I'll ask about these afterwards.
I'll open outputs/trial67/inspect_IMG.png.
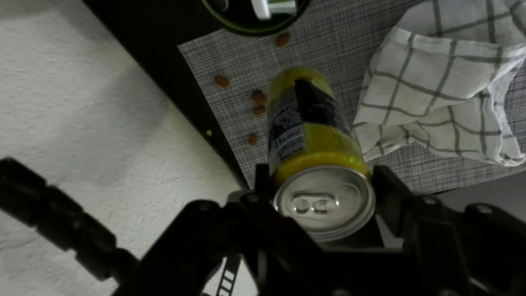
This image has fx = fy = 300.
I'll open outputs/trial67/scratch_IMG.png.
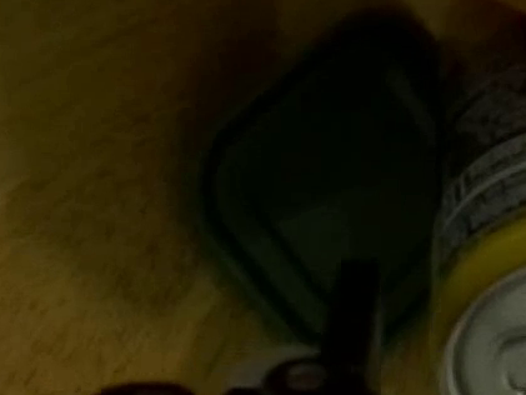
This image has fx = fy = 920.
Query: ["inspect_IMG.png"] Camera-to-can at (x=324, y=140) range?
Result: About 15.2 cm
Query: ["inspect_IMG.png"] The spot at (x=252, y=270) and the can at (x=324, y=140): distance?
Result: About 7.2 cm
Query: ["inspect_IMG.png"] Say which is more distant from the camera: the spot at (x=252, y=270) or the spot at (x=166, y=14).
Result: The spot at (x=166, y=14)
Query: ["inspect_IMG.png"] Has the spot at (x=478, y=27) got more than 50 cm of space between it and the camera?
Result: No
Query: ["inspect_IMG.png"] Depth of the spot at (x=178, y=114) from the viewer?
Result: About 39.2 cm
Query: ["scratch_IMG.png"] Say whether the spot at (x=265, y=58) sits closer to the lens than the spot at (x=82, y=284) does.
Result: No
